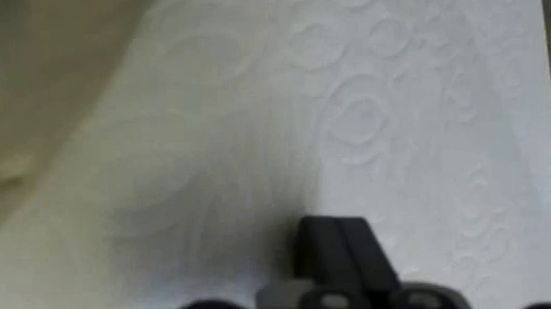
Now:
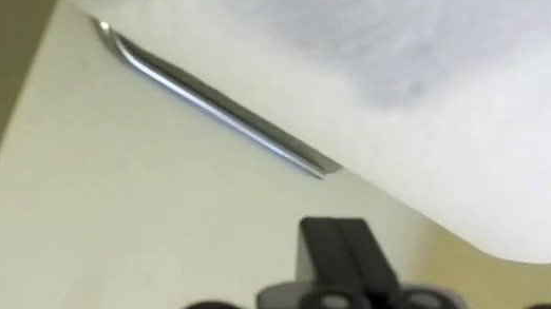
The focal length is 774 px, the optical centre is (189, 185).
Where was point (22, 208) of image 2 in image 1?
out of view
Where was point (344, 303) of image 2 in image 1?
on the gripper
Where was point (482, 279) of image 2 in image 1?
out of view
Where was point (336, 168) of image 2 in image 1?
out of view
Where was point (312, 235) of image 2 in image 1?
on the gripper
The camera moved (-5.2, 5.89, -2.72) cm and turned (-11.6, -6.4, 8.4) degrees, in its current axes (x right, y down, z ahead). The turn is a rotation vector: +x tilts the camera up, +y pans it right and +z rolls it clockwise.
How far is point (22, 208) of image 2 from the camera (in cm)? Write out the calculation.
Match in image 1: out of view, so can't triangulate
Depth by eye ~ 26.7 cm
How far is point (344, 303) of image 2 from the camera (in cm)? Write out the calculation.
Match in image 1: it moves with the camera, so can't triangulate
Depth by eye ~ 12.7 cm
